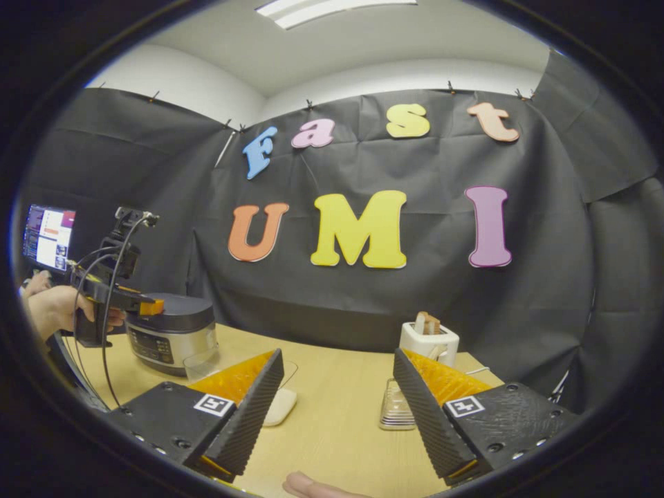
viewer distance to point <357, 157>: 908mm.
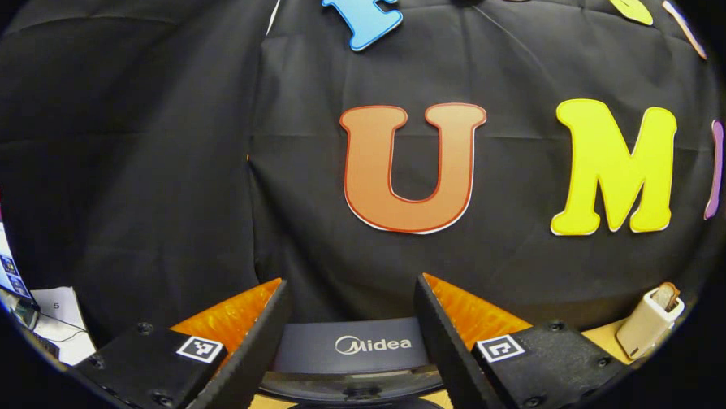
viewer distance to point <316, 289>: 643mm.
